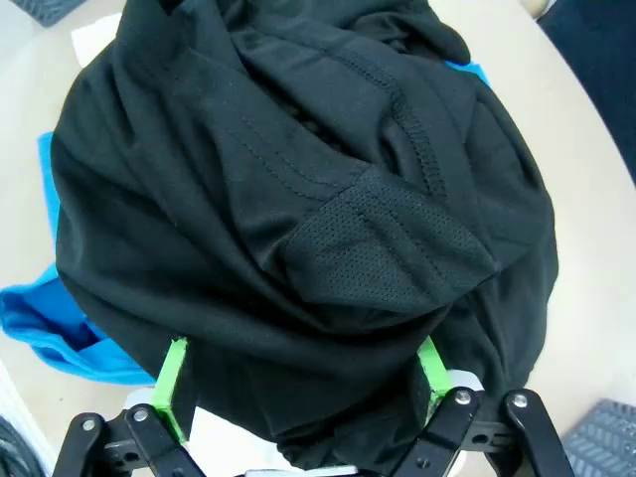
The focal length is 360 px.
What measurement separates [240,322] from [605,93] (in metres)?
0.479

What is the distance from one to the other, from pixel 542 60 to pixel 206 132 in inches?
12.18

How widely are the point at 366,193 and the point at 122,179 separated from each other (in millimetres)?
95

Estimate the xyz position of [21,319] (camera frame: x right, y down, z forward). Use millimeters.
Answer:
(-174, 42, 156)

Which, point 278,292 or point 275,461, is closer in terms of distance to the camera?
point 278,292

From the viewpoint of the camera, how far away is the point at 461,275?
0.101 metres

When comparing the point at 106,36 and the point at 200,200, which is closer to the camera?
the point at 200,200

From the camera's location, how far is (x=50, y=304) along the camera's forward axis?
169mm

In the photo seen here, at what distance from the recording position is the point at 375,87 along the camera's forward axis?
116 mm

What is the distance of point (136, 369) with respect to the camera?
15.7 cm

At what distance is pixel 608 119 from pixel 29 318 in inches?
23.51

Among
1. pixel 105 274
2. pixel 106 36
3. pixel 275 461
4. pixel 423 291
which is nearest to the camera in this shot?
pixel 423 291

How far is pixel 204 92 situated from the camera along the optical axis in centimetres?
11.6

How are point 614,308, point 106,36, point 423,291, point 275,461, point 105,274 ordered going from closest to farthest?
point 423,291, point 105,274, point 106,36, point 275,461, point 614,308

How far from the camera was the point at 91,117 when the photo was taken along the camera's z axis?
0.132 meters

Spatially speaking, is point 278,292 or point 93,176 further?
point 93,176

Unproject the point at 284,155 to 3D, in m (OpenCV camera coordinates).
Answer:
(-0.010, -0.029, 0.108)

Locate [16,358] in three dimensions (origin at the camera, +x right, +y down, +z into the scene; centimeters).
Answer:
(-26.3, 9.6, 22.2)

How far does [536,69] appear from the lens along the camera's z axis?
9.89 inches

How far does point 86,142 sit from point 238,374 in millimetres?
119

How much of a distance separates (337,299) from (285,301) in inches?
0.72

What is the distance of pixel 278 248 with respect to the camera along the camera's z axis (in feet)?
0.345

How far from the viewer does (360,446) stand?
0.117 meters
